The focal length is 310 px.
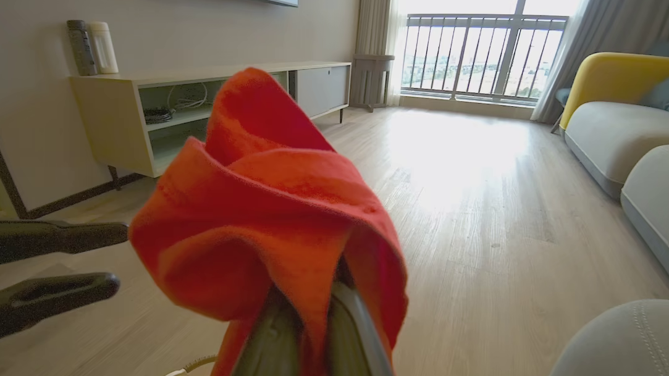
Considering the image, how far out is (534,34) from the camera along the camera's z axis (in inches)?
130.91

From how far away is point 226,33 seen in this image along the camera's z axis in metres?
1.845

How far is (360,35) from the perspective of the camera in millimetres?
3361

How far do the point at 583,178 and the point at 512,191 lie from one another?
527 mm

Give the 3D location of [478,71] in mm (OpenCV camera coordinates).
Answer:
(1623, -1320, 3581)

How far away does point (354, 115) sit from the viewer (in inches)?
124.85

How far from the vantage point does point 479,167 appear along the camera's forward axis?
1.880 m

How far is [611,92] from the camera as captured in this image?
2.192m

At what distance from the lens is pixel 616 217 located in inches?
52.79

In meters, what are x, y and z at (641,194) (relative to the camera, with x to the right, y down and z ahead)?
(1.177, 0.024, 1.218)

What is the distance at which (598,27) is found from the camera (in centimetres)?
277.7

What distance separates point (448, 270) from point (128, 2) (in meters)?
1.724

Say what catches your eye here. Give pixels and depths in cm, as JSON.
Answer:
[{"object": "low TV cabinet", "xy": [110, 122], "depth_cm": 116.7}]

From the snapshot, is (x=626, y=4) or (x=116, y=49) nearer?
(x=116, y=49)

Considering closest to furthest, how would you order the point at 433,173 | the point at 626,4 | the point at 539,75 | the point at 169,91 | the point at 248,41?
the point at 169,91 → the point at 433,173 → the point at 248,41 → the point at 626,4 → the point at 539,75

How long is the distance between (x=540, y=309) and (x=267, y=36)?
7.244 ft

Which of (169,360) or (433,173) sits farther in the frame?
(433,173)

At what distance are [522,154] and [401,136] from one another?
2.710 ft
